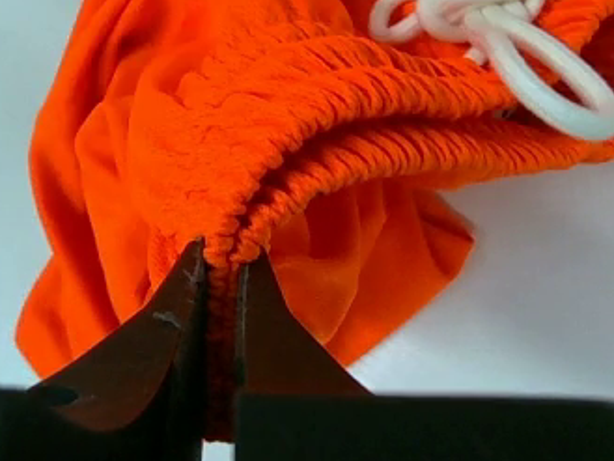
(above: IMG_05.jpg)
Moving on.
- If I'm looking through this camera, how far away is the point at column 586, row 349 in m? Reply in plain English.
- Relative to the camera, the point at column 586, row 349 sits at a depth of 0.286 m.
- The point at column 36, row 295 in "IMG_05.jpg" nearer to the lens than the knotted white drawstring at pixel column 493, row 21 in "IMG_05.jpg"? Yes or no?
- No
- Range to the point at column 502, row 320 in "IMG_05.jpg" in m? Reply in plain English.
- Along the camera's viewing axis, the point at column 502, row 320 in "IMG_05.jpg" is 0.296 m out.
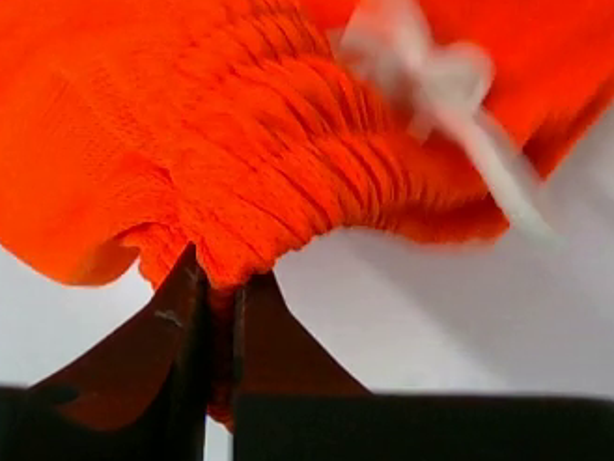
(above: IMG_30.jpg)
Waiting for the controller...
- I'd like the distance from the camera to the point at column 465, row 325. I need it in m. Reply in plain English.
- The depth of the point at column 465, row 325 is 0.284 m.
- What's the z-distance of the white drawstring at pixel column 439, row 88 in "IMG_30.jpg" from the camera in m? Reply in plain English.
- From where the picture was taken, the white drawstring at pixel column 439, row 88 in "IMG_30.jpg" is about 0.229 m away.
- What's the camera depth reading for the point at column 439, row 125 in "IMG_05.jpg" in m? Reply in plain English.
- The image puts the point at column 439, row 125 in "IMG_05.jpg" at a depth of 0.203 m.
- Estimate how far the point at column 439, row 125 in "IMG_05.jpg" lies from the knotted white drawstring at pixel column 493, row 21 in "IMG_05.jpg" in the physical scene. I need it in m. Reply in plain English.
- The knotted white drawstring at pixel column 493, row 21 in "IMG_05.jpg" and the point at column 439, row 125 in "IMG_05.jpg" are 0.042 m apart.
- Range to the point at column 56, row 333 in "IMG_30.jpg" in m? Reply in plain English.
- Looking through the camera, the point at column 56, row 333 in "IMG_30.jpg" is about 0.341 m away.
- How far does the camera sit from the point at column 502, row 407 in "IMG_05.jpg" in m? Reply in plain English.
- The point at column 502, row 407 in "IMG_05.jpg" has a depth from the camera of 0.035 m.
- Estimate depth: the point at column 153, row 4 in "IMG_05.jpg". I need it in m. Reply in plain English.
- The estimated depth of the point at column 153, row 4 in "IMG_05.jpg" from the camera is 0.284 m.
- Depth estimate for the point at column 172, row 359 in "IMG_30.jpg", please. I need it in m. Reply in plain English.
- The camera sees the point at column 172, row 359 in "IMG_30.jpg" at a depth of 0.089 m.
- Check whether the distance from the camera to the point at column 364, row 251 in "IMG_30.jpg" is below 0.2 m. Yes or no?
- No
